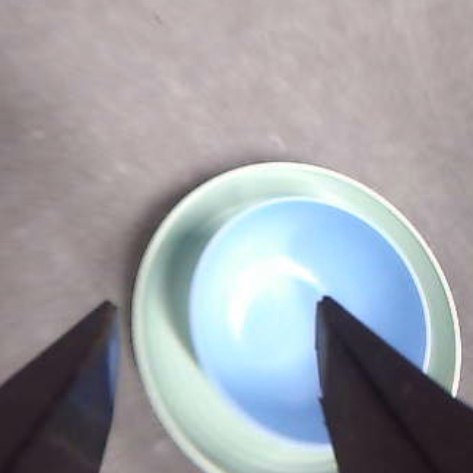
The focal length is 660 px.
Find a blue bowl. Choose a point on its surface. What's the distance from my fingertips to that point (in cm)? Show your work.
Where the fingertips would meet: pixel (224, 319), depth ~ 12.3 cm
Blue bowl: pixel (288, 253), depth ~ 42.9 cm
Forward = object depth - fingertip depth = 42.9 - 12.3 = 30.6 cm
Right of the fingertips ~ 4.3 cm
Down from the fingertips ~ 3.1 cm
Total distance = sqrt(forward**2 + right**2 + down**2) = sqrt(30.6**2 + 4.3**2 + 3.1**2) = 31.1 cm
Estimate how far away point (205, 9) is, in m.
0.500
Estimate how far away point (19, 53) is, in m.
0.452
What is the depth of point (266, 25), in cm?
50.6
